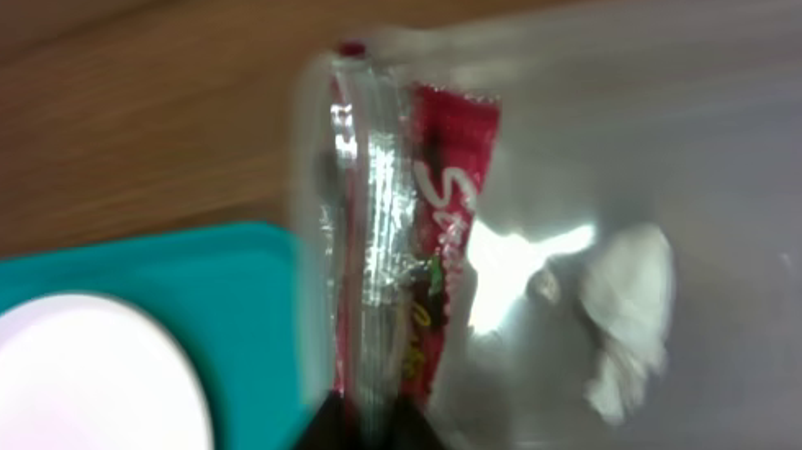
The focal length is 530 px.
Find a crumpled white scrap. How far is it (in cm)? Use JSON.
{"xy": [630, 319], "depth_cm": 23.6}
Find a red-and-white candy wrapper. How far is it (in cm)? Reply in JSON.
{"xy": [396, 243], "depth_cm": 8.3}
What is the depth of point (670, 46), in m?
0.292
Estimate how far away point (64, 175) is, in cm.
35.4
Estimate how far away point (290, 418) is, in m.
0.289
